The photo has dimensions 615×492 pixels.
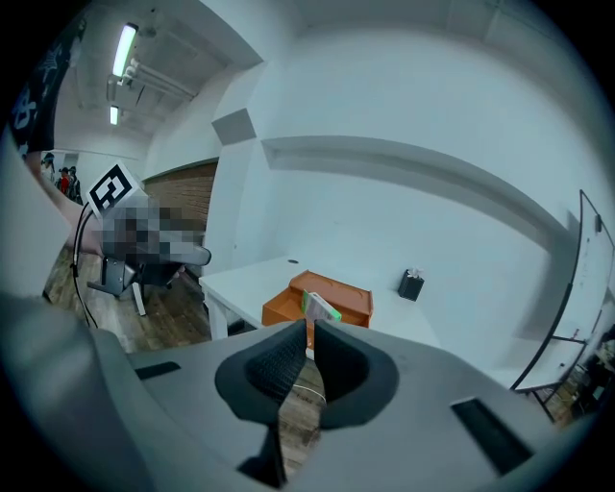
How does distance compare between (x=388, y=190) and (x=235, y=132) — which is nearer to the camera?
(x=388, y=190)

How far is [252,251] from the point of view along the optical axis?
1.170 m

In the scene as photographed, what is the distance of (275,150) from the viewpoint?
105.2cm

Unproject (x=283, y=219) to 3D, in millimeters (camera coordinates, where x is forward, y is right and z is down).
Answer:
(1058, -187, -202)

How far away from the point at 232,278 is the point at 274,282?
0.174 metres

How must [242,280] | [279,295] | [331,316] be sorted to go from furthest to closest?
[242,280]
[279,295]
[331,316]

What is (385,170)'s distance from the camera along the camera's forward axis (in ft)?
2.552

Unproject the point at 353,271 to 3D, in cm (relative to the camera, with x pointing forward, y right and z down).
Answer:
(89.3, 28.0, 15.7)

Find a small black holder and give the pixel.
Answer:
(410, 283)

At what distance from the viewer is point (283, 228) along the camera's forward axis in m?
1.062

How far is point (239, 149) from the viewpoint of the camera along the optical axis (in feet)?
3.155

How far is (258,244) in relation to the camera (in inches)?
46.08

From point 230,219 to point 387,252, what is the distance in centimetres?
112.2

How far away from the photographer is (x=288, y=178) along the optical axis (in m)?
1.022

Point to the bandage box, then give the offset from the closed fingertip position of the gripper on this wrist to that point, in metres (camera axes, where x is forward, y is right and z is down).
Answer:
(320, 308), offset (0.237, 0.035, 0.101)

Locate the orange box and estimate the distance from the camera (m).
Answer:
(339, 287), 0.511 m

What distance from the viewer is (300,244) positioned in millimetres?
1020

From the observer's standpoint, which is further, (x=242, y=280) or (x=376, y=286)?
(x=376, y=286)

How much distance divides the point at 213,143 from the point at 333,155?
1339 millimetres

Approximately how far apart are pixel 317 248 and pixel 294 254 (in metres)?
0.181
